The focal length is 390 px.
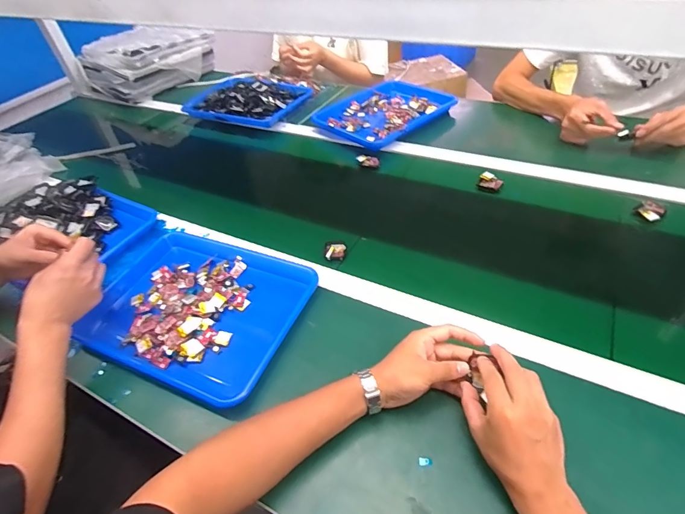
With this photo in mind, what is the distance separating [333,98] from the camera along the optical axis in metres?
1.10

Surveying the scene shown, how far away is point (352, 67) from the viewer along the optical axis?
3.987ft

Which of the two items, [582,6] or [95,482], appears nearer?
[582,6]

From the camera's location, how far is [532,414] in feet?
1.23

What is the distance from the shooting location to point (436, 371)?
0.45 m

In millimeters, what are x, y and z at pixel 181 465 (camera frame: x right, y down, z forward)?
(-161, 208, 392)

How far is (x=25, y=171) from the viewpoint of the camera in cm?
90.8

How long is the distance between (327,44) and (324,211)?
89.7 centimetres

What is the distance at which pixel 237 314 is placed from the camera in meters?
0.60

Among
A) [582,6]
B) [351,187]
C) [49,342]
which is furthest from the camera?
[351,187]

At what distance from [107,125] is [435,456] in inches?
54.68

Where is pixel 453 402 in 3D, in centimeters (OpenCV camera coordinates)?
(13.8, 18.0, 48.7)

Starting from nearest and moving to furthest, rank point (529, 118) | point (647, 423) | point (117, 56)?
1. point (647, 423)
2. point (529, 118)
3. point (117, 56)

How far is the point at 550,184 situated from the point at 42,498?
2.999 ft

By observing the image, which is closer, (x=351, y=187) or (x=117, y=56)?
(x=117, y=56)

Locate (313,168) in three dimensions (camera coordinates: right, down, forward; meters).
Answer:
(-0.180, -0.545, 2.418)

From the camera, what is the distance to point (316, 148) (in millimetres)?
1230

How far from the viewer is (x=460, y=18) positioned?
0.33 m

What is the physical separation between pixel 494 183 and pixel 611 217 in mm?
208

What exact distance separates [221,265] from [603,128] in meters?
0.79

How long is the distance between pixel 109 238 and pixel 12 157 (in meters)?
0.38

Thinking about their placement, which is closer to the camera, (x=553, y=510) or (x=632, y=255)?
(x=553, y=510)

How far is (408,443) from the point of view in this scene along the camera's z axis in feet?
1.50
